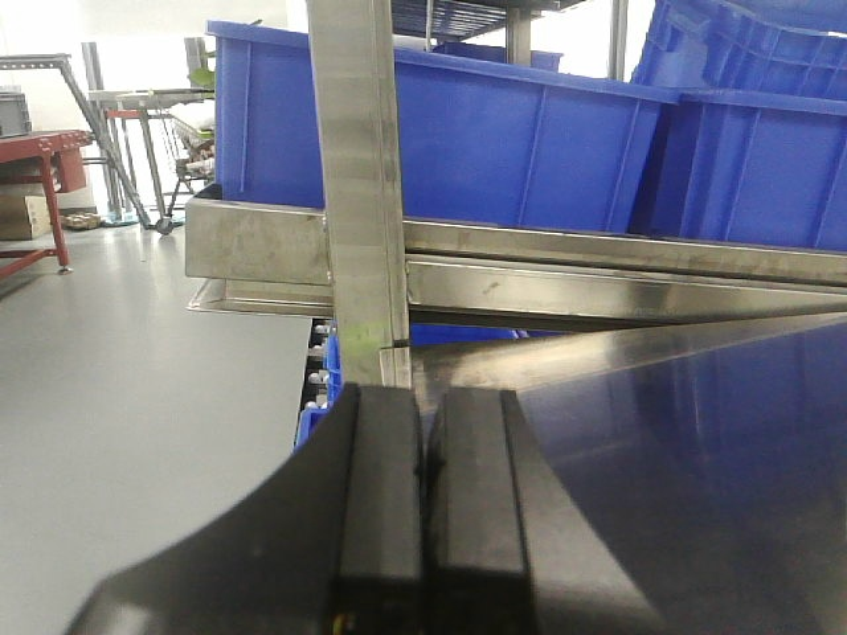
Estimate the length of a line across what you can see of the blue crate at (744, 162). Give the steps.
Actual span ≈ 14.3 cm
Edges: (738, 240), (750, 93)
Apparent span = sqrt((750 - 738)^2 + (240 - 93)^2) = 147 px
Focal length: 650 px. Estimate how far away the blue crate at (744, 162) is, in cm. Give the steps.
Distance from the camera = focal length * actual span / apparent span = 650 * 14.3 / 147 = 63.2 cm
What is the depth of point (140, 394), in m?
2.05
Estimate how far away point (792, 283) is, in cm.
64.7
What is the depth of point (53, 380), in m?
2.14
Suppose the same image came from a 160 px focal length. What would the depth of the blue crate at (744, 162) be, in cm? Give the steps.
Distance from the camera = focal length * actual span / apparent span = 160 * 14.3 / 147 = 15.6 cm
